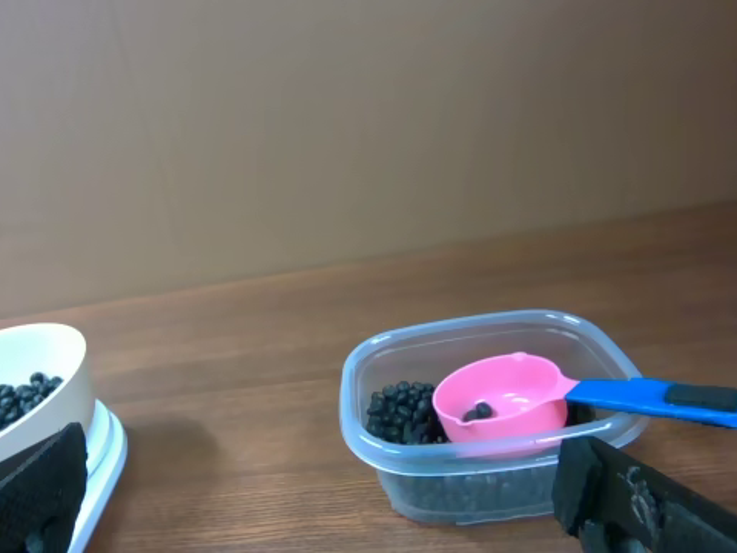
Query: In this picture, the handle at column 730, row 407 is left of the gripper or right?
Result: Right.
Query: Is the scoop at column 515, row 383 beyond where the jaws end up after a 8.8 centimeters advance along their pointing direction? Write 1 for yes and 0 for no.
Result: 1
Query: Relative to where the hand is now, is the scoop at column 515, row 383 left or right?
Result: Right.
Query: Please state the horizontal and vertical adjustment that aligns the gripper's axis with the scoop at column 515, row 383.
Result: 116 millimeters right, 120 millimeters down.
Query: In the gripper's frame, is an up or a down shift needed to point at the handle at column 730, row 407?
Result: Down.
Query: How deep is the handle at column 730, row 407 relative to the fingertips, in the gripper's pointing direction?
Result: ~94 millimeters.
